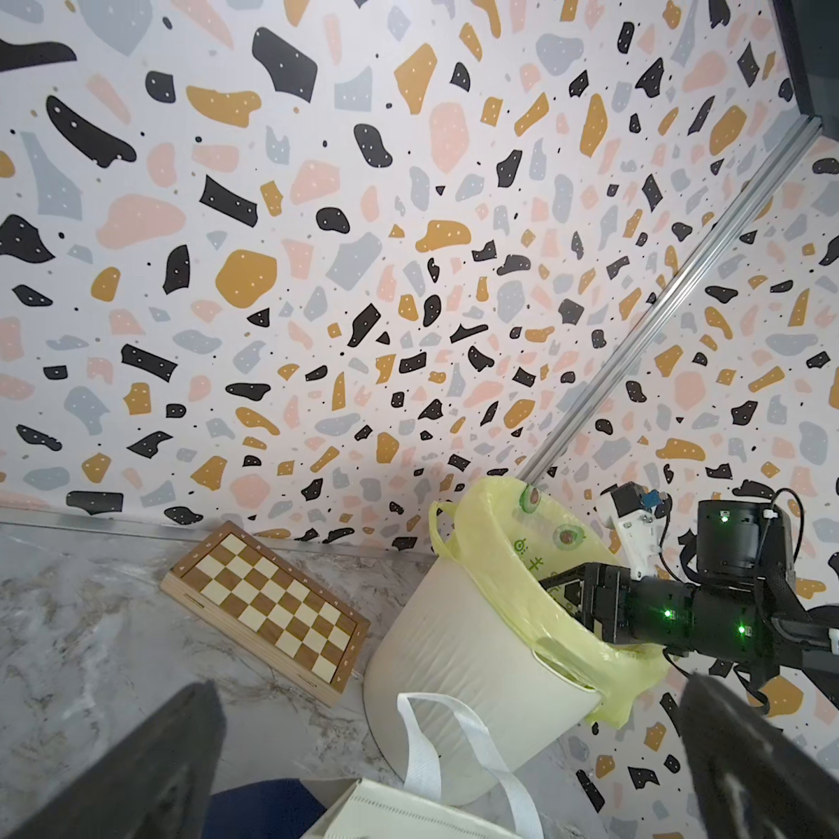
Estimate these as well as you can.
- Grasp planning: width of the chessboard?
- 11.6 centimetres
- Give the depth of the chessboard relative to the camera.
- 56.4 centimetres
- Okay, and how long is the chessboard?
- 23.4 centimetres
